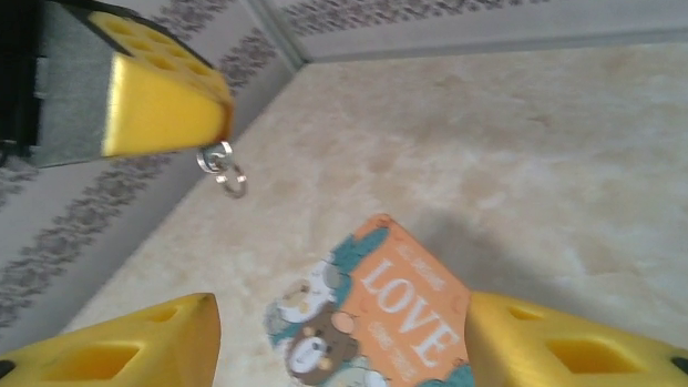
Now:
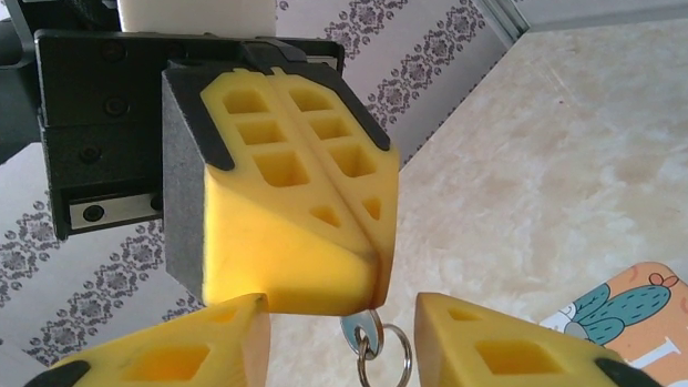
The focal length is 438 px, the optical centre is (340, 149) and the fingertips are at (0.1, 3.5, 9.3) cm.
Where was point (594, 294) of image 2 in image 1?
[344, 242]
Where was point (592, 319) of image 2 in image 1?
[342, 259]
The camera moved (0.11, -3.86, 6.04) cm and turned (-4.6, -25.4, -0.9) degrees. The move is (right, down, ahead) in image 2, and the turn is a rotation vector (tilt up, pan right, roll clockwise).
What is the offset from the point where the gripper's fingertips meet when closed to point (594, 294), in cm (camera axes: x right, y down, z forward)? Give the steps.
In image 1: (344, 242)
Lens distortion: small
With the camera's turn undone = (344, 242) rotated by (4.6, 25.4, 0.9) degrees = (550, 215)
Parallax in y = 215 - 294 = -79 px
Pixels from centre = 215 - 149 = 66 px
Depth = (focal length × move down - pixels from centre × move ahead) / parallax = (438 × (-3.86) - 66 × 6.04) / (-79) = (-1690.68 - 398.64) / (-79) = -2089.32 / (-79) = 26.4 cm
Right of the camera ≈ 15.5 cm
Down from the camera ≈ 8.9 cm
Offset = (right, down, depth) - fingertips = (15.5, 8.9, 26.4) - (0.1, 3.5, 9.3) = (15.4, 5.4, 17.1) cm
Would closing now pinch that exact spot? no
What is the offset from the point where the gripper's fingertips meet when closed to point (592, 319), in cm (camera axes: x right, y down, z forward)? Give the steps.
In image 1: (342, 259)
Lens distortion: small
With the camera's turn undone = (342, 259) rotated by (4.6, 25.4, 0.9) degrees = (547, 233)
Parallax in y = 233 - 319 = -86 px
Pixels from centre = 233 - 149 = 84 px
Depth = (focal length × move down - pixels from centre × move ahead) / parallax = (438 × (-3.86) - 84 × 6.04) / (-86) = (-1690.68 - 507.36) / (-86) = -2198.04 / (-86) = 25.6 cm
Right of the camera ≈ 14.9 cm
Down from the camera ≈ 10.1 cm
Offset = (right, down, depth) - fingertips = (14.9, 10.1, 25.6) - (0.1, 3.5, 9.3) = (14.8, 6.6, 16.3) cm
Would closing now pinch that exact spot? no
